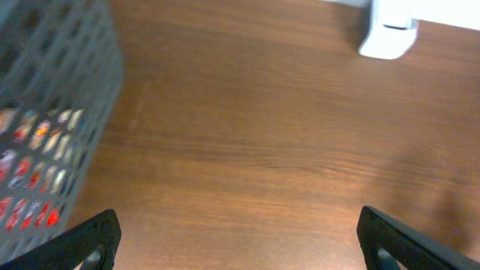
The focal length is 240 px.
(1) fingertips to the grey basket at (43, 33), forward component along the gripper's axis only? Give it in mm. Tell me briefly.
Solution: About 143 mm.
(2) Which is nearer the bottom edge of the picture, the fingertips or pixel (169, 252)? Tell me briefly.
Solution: Pixel (169, 252) is closer to the bottom edge than the fingertips.
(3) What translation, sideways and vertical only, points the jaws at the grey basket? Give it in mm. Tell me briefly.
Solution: That's 161 mm left and 60 mm up.
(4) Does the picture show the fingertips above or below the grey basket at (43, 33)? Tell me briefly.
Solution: In the picture, the fingertips are below the grey basket at (43, 33).
